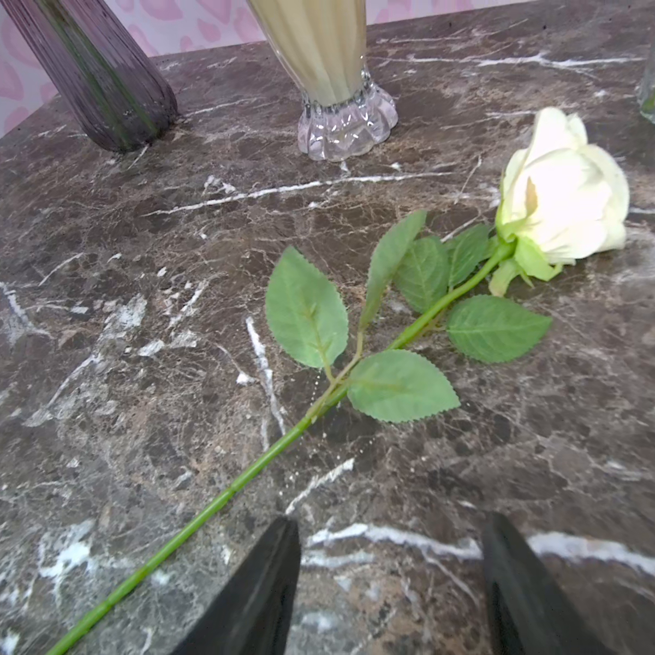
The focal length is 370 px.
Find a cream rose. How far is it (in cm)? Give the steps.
Pixel: (564, 185)
Endpoints: (501, 198), (627, 211)
Size in pixels = √((627 − 501)² + (211 − 198)²) = 127 px
Physical size ≈ 6.4 cm
Distance from the camera = focal length × physical size ÷ size in pixels = 370 × 6.4 ÷ 127 = 18.6 cm
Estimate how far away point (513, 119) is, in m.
0.292
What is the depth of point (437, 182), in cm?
27.2
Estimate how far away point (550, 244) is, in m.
0.190
